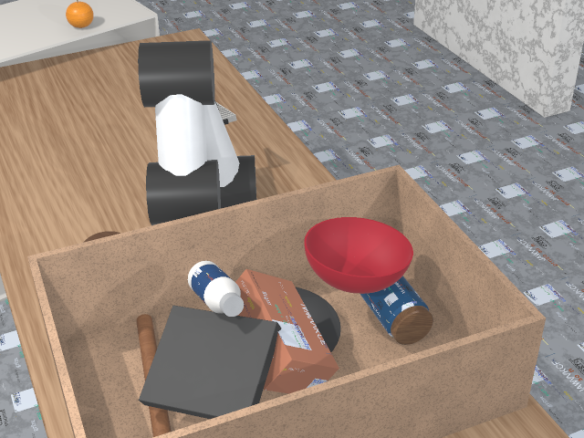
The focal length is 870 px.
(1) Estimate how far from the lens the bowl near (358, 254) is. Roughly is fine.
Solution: about 5 feet
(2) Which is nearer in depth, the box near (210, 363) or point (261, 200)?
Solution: the box near (210, 363)
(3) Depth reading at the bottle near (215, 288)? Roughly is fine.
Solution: about 4 feet
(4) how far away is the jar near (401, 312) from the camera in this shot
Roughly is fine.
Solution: about 4 feet
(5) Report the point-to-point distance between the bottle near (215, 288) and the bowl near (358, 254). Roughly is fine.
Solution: about 1 foot
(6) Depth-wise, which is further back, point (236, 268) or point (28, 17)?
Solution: point (28, 17)
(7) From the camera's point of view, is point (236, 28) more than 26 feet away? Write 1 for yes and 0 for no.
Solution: 0
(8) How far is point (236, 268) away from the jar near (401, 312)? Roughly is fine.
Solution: about 1 foot
